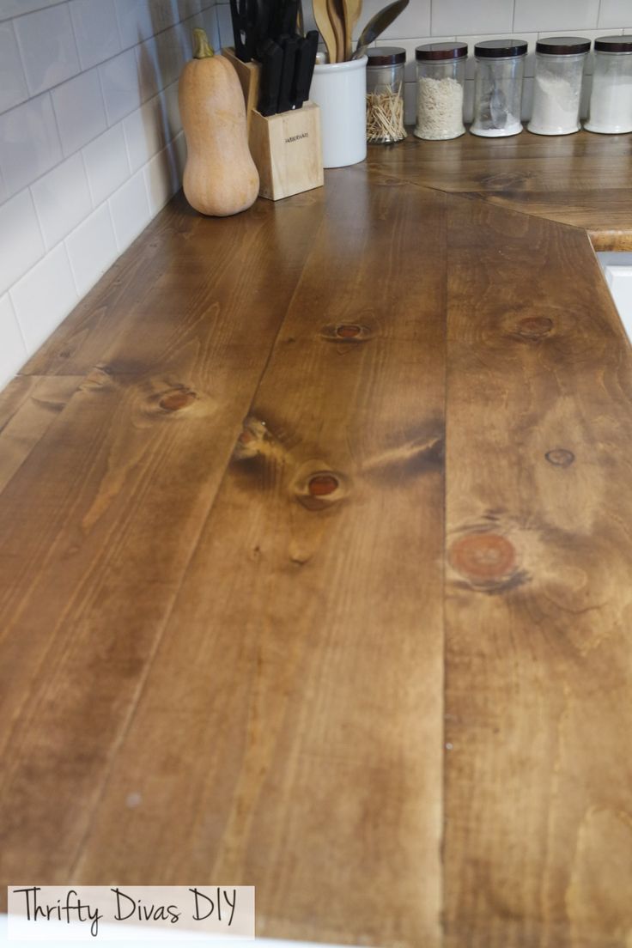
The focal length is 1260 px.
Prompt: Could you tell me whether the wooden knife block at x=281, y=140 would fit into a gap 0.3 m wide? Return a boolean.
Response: True

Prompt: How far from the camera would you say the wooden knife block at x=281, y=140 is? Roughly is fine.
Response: 1.8 m.

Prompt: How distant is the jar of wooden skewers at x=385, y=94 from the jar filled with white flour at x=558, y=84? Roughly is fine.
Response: 0.3 m.

